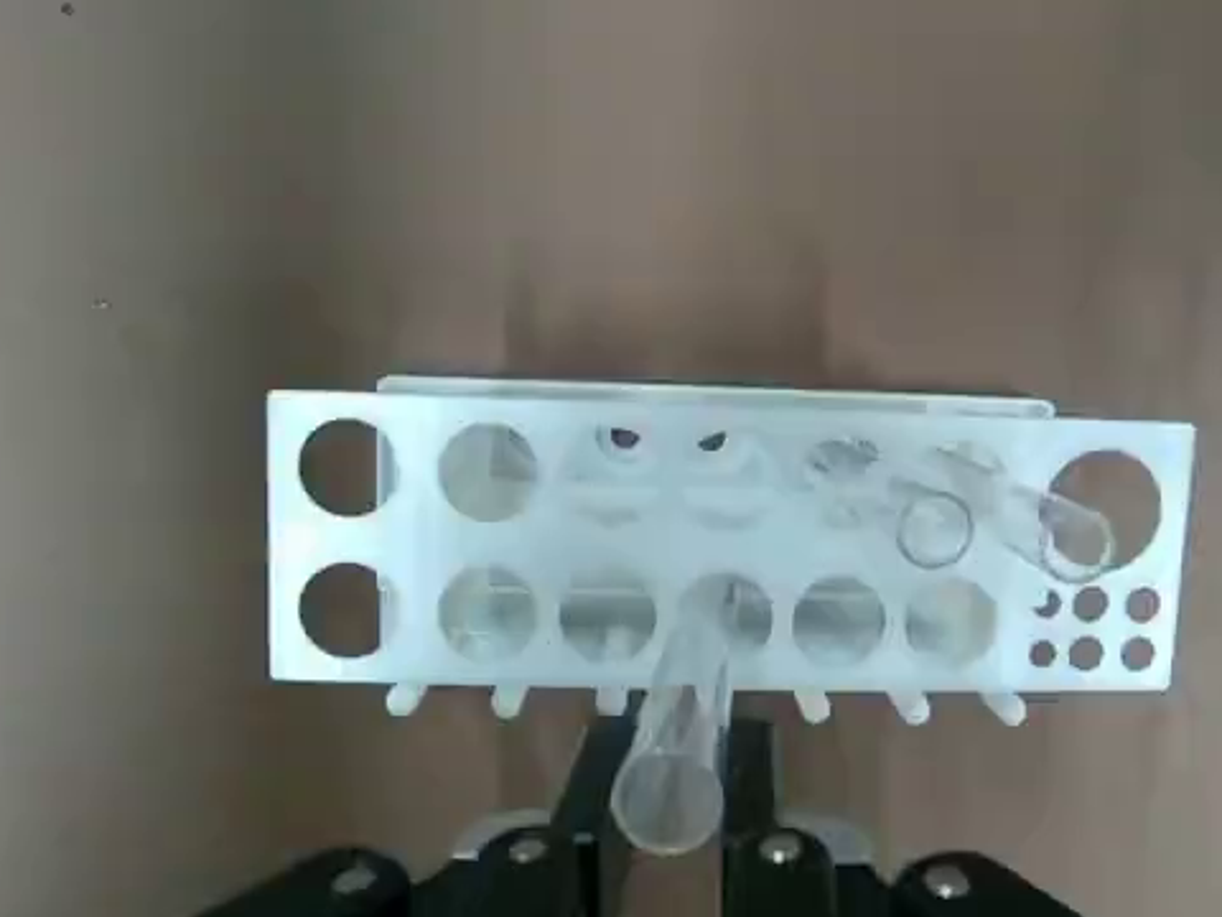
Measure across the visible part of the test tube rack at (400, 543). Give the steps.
True size ≈ 21.8 cm
Edges: (268, 535), (1181, 555)
Size in pixels = √((1181 - 268)² + (555 - 535)²) = 913 px
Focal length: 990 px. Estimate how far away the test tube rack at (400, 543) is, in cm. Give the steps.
Distance from the camera = focal length · true size / size in pixels = 990 · 21.8 / 913 = 23.6 cm
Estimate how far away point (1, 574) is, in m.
0.315
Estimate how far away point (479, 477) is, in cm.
23.6
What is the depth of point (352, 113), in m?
0.307
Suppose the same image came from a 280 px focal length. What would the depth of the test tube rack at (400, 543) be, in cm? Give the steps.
Distance from the camera = focal length · true size / size in pixels = 280 · 21.8 / 913 = 6.7 cm
